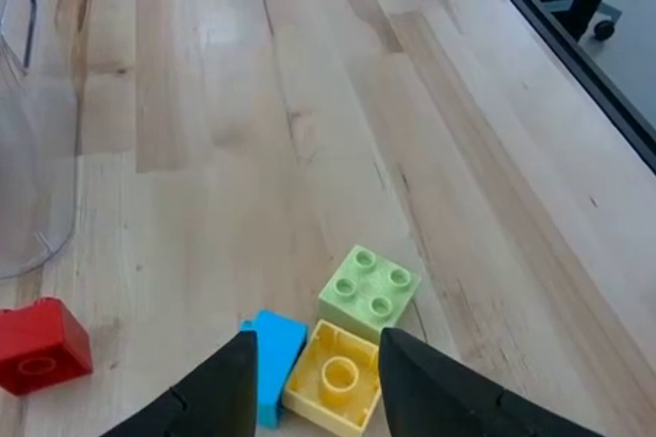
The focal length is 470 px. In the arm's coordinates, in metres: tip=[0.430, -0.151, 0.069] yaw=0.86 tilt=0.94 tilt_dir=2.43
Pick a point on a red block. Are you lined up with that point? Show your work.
Red block: pixel (29, 346)
Going straight down, the gripper lands at: (307, 428)
Offset right in the image ≈ -0.100 m
Offset up in the image ≈ 0.024 m
Image right, in the arm's axes = (cos(yaw), sin(yaw)) = (cos(0.86), sin(0.86)) = (0.652, 0.758)
Image up, in the arm's axes = (-sin(yaw), cos(yaw)) = (-0.758, 0.652)
Move = offset right × image right + offset up × image up = -0.100 × (0.652, 0.758) + 0.024 × (-0.758, 0.652) = (-0.083, -0.060) m
New position = tip + move = (0.430, -0.151) + (-0.083, -0.060) = (0.347, -0.211) m
Length of the move = √((-0.083)² + (-0.060)²) = 0.102 m
Lined up (within 0.02 m)? 0.102 ≥ 0.02, so no
